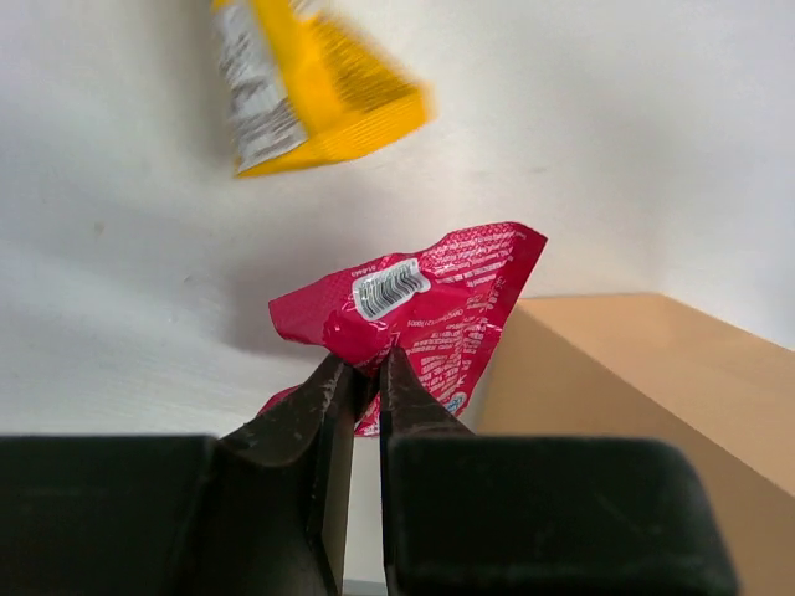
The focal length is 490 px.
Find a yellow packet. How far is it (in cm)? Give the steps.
Pixel: (318, 99)
Edge pixels: (228, 88), (388, 63)
Size in the image = sqrt((388 - 228)^2 + (88 - 63)^2) = 162 px
Actual size: about 4.5 cm
Depth = focal length * actual size / size in the image = 490 * 4.5 / 162 = 13.6 cm
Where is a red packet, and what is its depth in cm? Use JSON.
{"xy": [440, 301], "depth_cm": 14.3}
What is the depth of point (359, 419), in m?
0.131
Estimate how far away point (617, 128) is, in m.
0.229
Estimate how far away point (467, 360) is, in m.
0.165
